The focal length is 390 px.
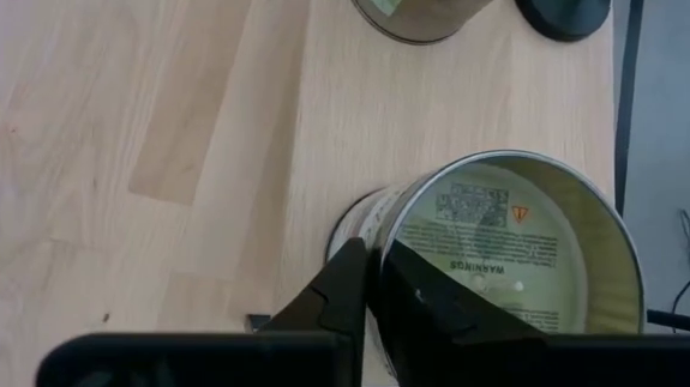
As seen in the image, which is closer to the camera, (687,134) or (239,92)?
(239,92)

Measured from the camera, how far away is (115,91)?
11.52 inches

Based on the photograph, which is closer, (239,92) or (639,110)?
(239,92)

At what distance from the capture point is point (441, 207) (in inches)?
4.82

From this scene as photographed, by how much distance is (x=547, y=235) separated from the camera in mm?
129

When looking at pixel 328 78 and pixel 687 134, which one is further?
pixel 687 134

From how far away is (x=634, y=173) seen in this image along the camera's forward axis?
62.85 inches

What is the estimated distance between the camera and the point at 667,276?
158.8 cm

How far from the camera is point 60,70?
0.925 ft

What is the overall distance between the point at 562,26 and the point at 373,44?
0.118 m

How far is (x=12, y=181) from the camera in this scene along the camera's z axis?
26.7 cm

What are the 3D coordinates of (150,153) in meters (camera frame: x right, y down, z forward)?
(-0.152, -0.031, 0.296)

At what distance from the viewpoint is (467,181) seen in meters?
0.124

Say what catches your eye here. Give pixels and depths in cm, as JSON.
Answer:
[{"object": "open tin can", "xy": [510, 262], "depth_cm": 12.7}]

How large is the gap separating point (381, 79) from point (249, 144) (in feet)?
0.517

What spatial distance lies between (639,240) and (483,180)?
6.004 feet

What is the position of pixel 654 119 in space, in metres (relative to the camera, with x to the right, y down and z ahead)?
(1.311, -0.316, 1.668)

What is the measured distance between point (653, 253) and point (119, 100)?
1930mm
